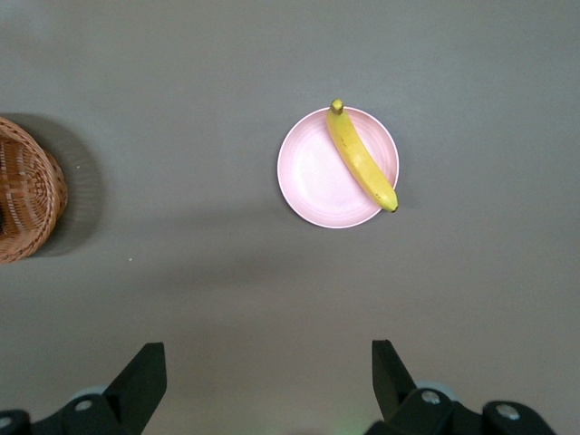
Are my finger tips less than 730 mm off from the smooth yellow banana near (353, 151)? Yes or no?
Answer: Yes
